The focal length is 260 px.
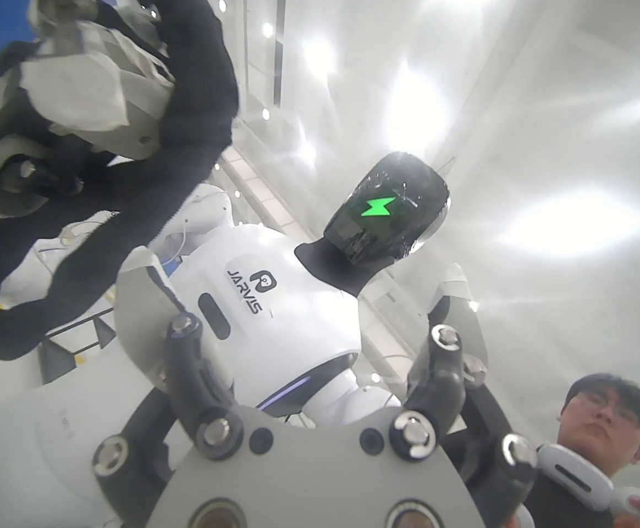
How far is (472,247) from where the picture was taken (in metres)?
4.037

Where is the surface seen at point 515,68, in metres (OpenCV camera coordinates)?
(2.302, -2.300, 2.851)

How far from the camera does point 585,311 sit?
294.8 cm

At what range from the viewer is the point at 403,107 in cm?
412.3

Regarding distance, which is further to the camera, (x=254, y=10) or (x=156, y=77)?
(x=254, y=10)

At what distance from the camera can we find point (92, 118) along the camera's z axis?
0.322ft

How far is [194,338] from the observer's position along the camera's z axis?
0.263ft

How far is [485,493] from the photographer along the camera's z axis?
2.43 inches

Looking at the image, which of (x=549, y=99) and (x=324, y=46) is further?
(x=324, y=46)

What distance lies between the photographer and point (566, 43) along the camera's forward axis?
2.388m

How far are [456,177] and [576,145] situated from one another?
4.768 feet

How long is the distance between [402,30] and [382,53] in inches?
16.22

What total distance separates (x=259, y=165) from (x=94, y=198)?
699.3 centimetres

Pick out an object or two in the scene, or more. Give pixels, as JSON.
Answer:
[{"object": "person", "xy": [611, 426]}]

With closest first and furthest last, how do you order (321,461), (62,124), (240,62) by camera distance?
1. (321,461)
2. (62,124)
3. (240,62)

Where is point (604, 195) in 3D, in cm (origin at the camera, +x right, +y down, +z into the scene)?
(300.9, -71.5, 254.4)

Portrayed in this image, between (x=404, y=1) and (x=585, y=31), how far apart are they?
225.5cm

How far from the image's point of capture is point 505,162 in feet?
10.799
